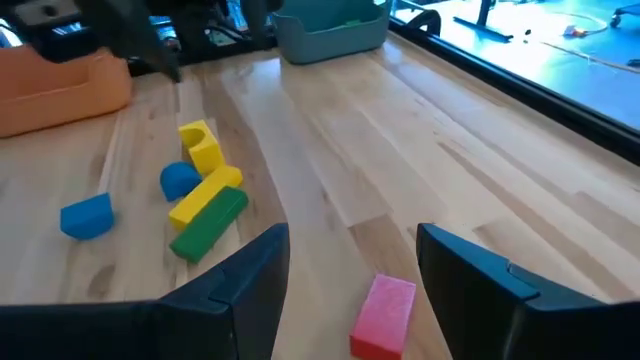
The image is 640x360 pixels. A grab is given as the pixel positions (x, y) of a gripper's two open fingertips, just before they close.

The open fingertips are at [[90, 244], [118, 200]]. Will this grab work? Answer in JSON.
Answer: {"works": true}

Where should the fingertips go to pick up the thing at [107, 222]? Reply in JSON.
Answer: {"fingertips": [[41, 254], [140, 196]]}

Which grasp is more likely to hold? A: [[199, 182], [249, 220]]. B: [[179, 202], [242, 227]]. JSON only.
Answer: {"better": "B", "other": "blocked"}

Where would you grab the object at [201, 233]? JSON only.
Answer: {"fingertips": [[171, 235], [254, 181]]}

